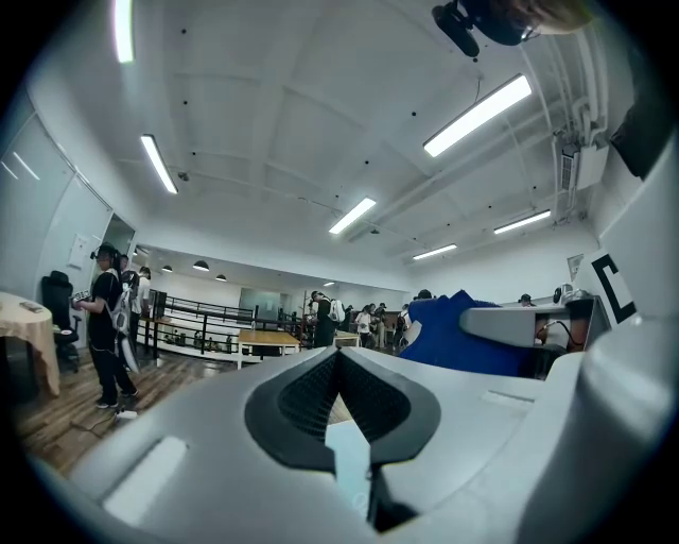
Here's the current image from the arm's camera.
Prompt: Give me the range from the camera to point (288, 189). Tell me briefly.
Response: Close to 10.1 feet.

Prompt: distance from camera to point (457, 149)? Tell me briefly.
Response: Roughly 5.7 feet.

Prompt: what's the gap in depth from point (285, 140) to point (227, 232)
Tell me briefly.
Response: 3.7 feet farther.

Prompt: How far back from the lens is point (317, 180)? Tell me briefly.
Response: Approximately 9.2 feet.

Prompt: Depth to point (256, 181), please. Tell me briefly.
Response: Roughly 9.2 feet.

